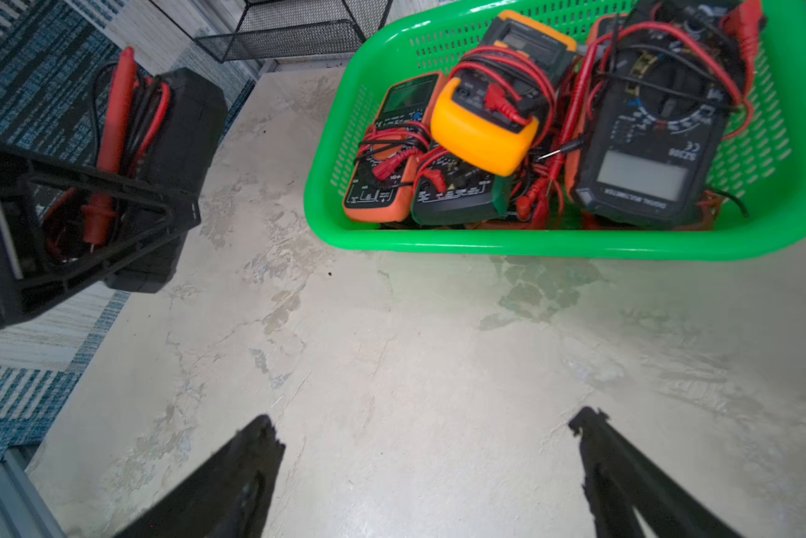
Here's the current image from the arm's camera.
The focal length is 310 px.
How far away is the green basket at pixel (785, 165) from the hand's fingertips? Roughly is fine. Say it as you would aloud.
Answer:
twenty-six centimetres
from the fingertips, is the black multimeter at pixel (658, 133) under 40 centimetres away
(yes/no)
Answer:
yes
